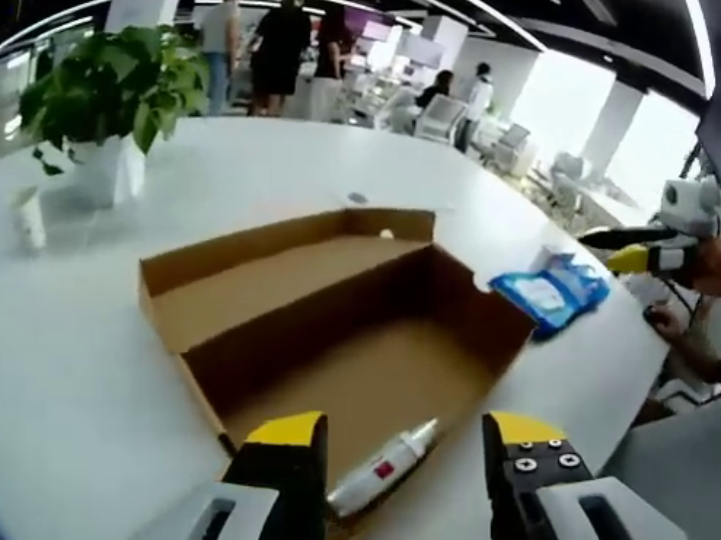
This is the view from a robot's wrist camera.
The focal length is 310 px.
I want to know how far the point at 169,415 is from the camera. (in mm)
209 mm
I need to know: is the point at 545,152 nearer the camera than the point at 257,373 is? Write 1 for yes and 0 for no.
0
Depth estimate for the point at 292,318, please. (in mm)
242 mm
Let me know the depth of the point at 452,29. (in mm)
4791 mm
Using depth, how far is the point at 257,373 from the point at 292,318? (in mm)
62 mm
